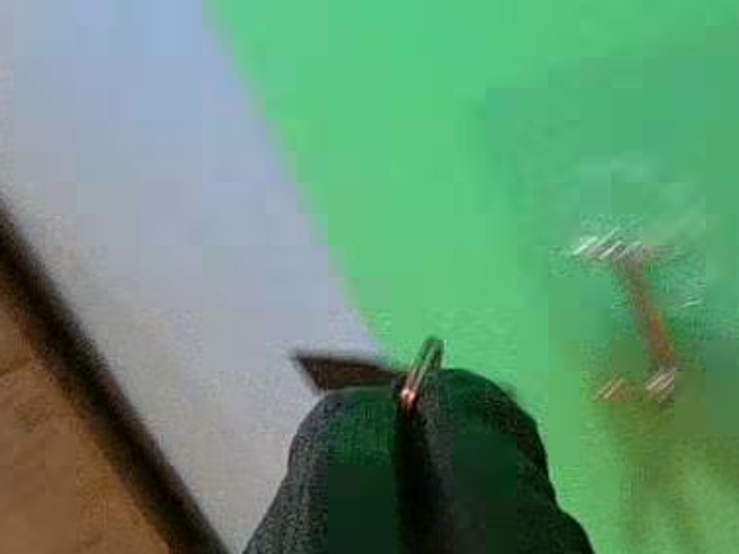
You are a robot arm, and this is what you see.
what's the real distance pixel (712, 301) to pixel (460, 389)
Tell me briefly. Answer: Pixel (712, 301) and pixel (460, 389) sit about 1.4 inches from each other.
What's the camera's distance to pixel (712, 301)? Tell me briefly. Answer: The camera sees pixel (712, 301) at a depth of 4.0 inches.
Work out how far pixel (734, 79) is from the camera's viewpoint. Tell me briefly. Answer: In camera coordinates, pixel (734, 79) has a depth of 3.4 inches.
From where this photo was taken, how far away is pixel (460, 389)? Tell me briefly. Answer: The depth of pixel (460, 389) is 3.6 inches.
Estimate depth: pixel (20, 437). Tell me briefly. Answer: In this image, the depth of pixel (20, 437) is roughly 21.4 inches.
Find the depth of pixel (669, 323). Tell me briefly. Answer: The z-distance from the camera to pixel (669, 323) is 4.3 inches.
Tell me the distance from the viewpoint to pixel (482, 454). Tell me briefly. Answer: Pixel (482, 454) is at a depth of 3.0 inches.
